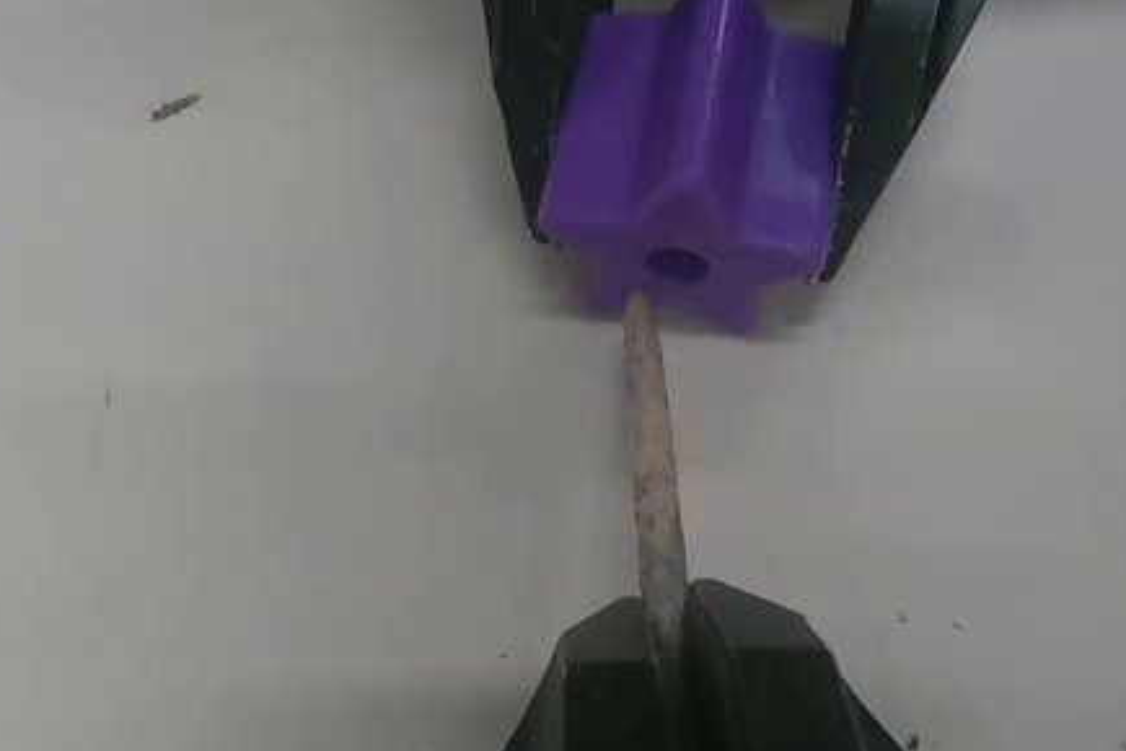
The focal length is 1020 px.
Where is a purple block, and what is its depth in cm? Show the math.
Pixel: (692, 159)
Edges: (563, 120), (832, 159)
Span in the image = √((832 − 563)² + (159 − 120)²) = 272 px
Actual span ≈ 3.0 cm
Depth = focal length × actual span ÷ span in the image = 1020 × 3.0 ÷ 272 = 11.2 cm
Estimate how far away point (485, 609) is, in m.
0.116
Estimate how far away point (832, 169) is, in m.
0.112
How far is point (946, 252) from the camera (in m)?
0.127
